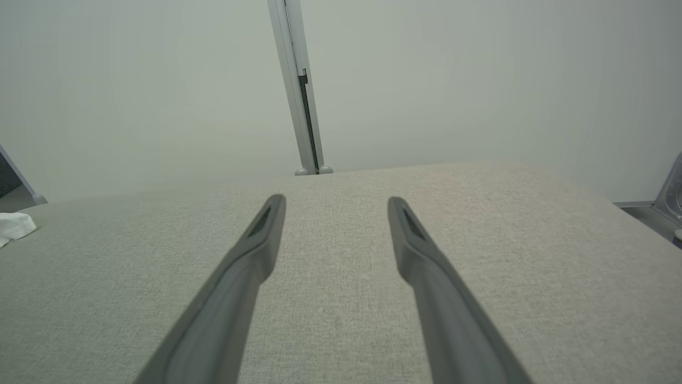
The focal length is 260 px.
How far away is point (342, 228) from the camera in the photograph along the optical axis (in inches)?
11.74

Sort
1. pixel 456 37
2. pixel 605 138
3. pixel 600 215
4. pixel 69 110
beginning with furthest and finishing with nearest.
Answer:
pixel 69 110, pixel 605 138, pixel 456 37, pixel 600 215

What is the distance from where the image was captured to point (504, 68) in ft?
1.93

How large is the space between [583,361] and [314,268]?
209 millimetres

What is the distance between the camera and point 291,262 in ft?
0.85

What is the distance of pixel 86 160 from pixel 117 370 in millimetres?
885

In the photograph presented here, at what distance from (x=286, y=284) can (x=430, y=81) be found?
579mm

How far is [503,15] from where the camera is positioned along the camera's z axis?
54.0cm

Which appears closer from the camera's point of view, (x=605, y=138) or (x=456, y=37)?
(x=456, y=37)

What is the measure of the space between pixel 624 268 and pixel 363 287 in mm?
232

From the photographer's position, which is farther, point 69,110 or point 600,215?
point 69,110

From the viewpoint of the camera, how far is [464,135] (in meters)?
0.68

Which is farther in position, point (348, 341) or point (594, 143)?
point (594, 143)

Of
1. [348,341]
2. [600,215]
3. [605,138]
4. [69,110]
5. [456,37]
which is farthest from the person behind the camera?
[69,110]

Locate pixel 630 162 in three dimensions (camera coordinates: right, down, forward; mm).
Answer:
(780, -70, 657)

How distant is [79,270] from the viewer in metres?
0.28

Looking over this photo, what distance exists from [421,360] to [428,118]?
1.960 feet

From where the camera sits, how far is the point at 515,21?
0.54m

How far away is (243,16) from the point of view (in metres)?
0.58

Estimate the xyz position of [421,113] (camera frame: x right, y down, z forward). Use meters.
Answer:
(0.206, -0.191, 0.658)

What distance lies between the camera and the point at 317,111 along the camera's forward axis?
0.68 m

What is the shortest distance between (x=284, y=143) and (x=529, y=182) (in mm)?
565

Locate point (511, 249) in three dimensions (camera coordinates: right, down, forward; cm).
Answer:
(16.5, 5.9, 24.6)
